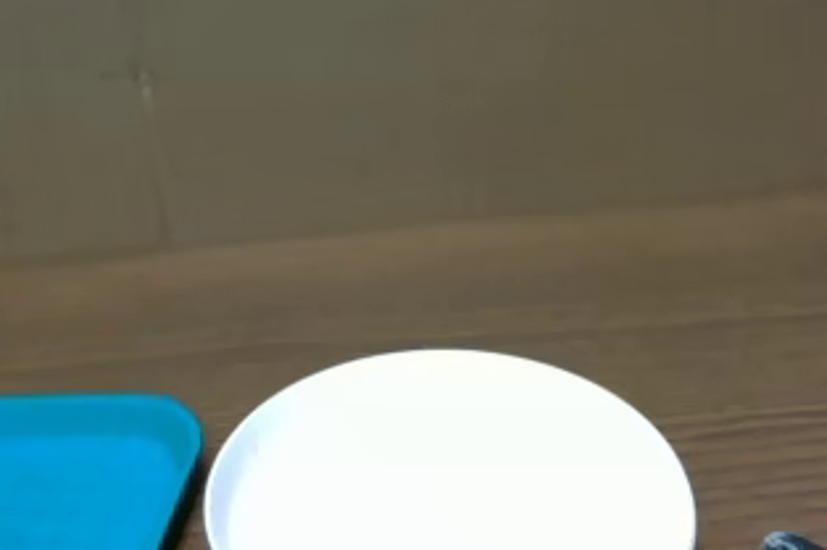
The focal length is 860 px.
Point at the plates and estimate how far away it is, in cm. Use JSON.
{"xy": [449, 519], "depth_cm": 34.0}
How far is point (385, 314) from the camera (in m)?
0.513
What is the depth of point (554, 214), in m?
0.636
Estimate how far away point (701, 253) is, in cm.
53.0
